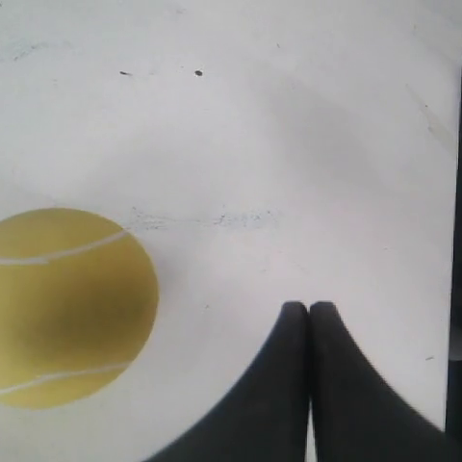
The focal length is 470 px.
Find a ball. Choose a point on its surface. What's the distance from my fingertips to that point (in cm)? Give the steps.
Where the fingertips would meet: pixel (306, 335), depth ≈ 12.0 cm
Ball: pixel (76, 289), depth ≈ 12.9 cm
Forward = object depth - fingertip depth = 12.9 - 12.0 = 0.9 cm
Right of the fingertips ≈ -6.2 cm
Down from the fingertips ≈ -1.0 cm
Distance = √(forward² + right² + down²) = √(0.9² + (-6.2)² + (-1.0)²) = 6.3 cm
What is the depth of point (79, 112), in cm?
21.2
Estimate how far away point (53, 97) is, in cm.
21.0
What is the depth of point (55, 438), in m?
0.145
